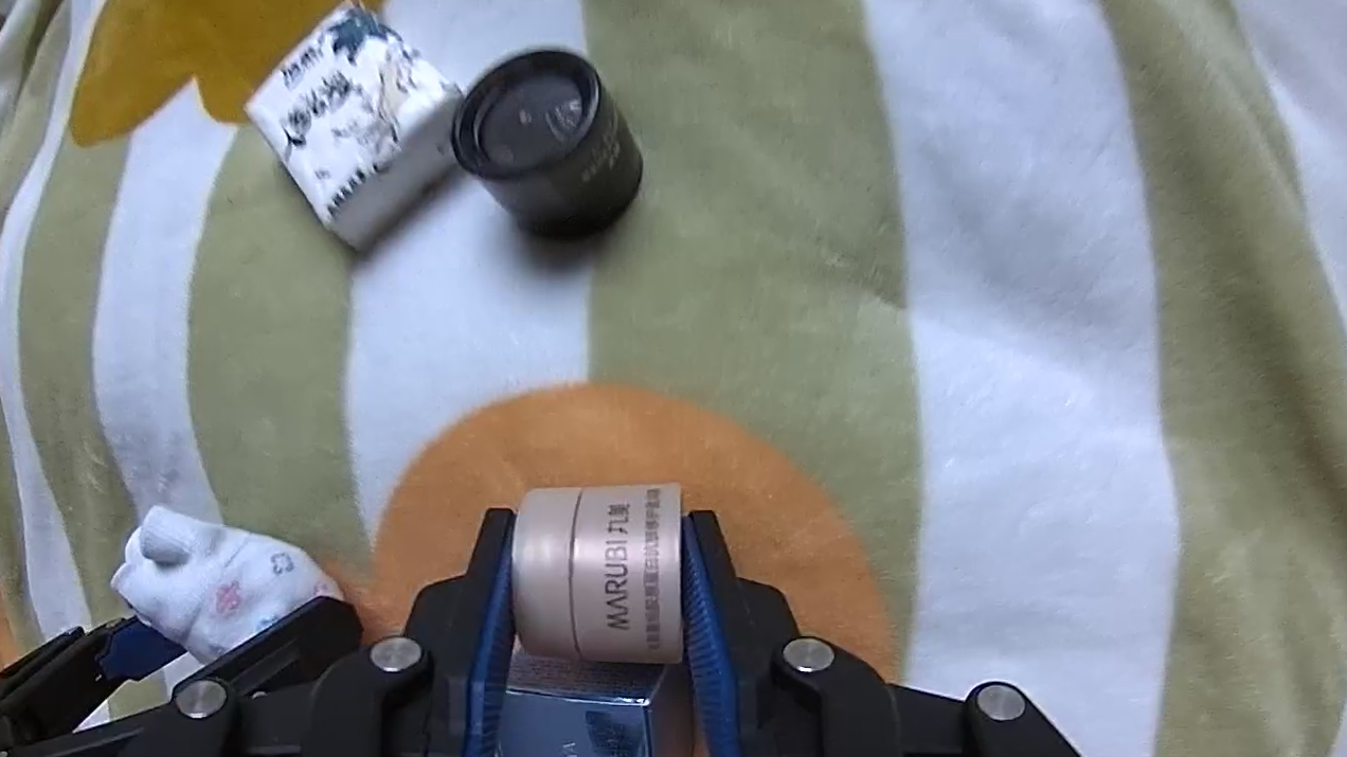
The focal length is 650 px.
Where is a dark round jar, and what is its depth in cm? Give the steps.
Location: (553, 144)
Edges: (483, 186), (616, 109)
Span in pixels = √((616 - 483)² + (186 - 109)²) = 154 px
Physical span ≈ 4.0 cm
Distance from the camera = focal length · physical span / span in pixels = 650 · 4.0 / 154 = 16.9 cm
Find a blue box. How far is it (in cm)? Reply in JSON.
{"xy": [595, 748], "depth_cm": 11.2}
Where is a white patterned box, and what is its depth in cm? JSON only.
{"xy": [352, 123], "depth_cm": 18.9}
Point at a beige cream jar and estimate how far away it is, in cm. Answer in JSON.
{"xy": [600, 573], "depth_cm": 10.5}
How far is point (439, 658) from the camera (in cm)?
7.7
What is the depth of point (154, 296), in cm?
23.9
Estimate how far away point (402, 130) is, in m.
0.186
